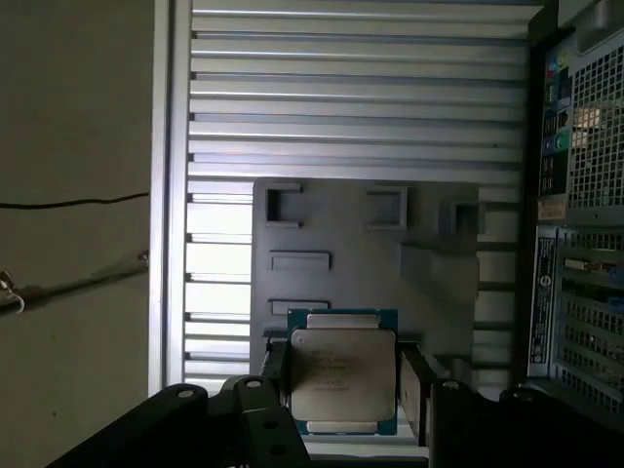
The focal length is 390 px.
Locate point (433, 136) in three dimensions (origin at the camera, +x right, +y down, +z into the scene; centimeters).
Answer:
(11.7, -10.0, 37.4)

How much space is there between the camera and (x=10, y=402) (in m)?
1.234

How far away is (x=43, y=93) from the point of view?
1.187m

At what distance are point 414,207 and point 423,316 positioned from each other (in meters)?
0.107

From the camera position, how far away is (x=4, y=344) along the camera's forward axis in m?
1.219

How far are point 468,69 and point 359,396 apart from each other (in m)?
0.340

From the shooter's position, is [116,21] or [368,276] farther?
[116,21]

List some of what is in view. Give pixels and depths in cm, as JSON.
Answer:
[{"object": "flat square silvery cpu", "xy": [341, 370], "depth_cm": 15.6}]

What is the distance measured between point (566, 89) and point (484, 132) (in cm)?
7.4

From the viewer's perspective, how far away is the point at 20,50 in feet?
3.883

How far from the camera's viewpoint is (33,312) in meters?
1.212

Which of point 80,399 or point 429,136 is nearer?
point 429,136

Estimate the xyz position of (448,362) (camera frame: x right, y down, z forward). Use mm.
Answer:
(132, 120, 373)

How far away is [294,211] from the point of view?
1.223 ft

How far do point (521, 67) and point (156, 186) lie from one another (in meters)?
0.374

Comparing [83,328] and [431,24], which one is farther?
[83,328]

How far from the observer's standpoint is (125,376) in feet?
3.989

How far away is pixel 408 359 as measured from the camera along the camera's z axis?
0.142 m
